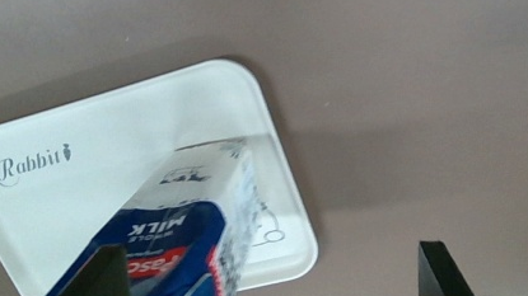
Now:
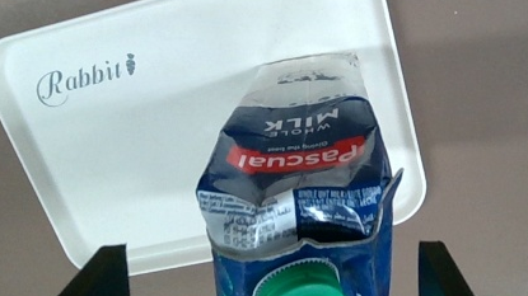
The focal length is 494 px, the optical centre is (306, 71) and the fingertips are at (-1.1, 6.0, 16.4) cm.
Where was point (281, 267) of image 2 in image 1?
out of view
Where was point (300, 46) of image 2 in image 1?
[201, 135]
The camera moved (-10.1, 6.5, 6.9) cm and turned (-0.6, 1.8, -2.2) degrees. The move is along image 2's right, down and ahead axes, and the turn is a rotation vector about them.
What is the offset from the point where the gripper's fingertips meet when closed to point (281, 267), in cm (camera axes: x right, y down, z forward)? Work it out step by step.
Same point in image 1: out of view, so can't triangulate
Depth by eye: about 16.7 cm
Right of the camera = (x - centre x) * depth / focal length = (281 - 306) * 16.7 / 494 = -0.8 cm
Down from the camera = (y - centre y) * depth / focal length = (267 - 71) * 16.7 / 494 = 6.6 cm
From the fingertips = (right, down, depth) - fingertips = (-0.8, 6.6, 16.7) - (-1.1, 6.0, 16.4) = (0.3, 0.6, 0.3) cm
Is that point where the fingertips would close? yes
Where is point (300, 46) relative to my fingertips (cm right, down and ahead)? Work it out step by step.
Same point in image 1: (201, 135)
Lens distortion: small
With the camera's turn undone = (201, 135) rotated by (0.6, -1.8, 2.2) degrees = (183, 126)
Shift in x = 183 - 300 = -117 px
Pixels from centre = 183 - 306 = -123 px
Depth = (focal length * move right - pixels from centre * move ahead) / shift = (494 * (-10.1) - (-123) * 6.9) / (-117) = (-4989.4 - (-848.7)) / (-117) = -4140.7 / (-117) = 35.4 cm
Right of the camera = (x - centre x) * depth / focal length = (300 - 306) * 35.4 / 494 = -0.4 cm
Down from the camera = (y - centre y) * depth / focal length = (46 - 71) * 35.4 / 494 = -1.8 cm
From the fingertips = (right, down, depth) - fingertips = (-0.4, -1.8, 35.4) - (-1.1, 6.0, 16.4) = (0.7, -7.8, 19.0) cm
Is that point where the fingertips would close? no
